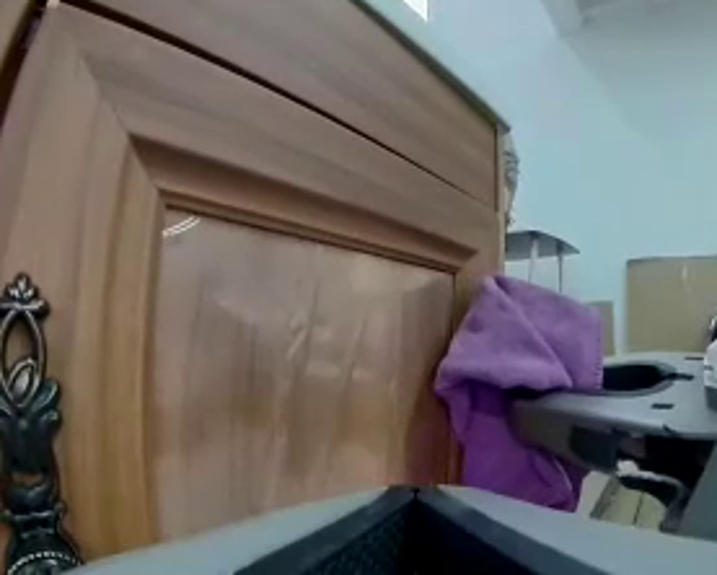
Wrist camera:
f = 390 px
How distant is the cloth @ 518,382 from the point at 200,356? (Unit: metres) 0.149 metres
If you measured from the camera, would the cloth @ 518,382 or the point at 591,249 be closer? The cloth @ 518,382
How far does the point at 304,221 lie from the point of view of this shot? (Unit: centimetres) 15.4 centimetres
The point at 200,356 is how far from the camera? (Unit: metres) 0.126 metres
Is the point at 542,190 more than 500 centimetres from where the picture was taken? No
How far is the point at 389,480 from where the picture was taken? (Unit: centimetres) 18.7 centimetres
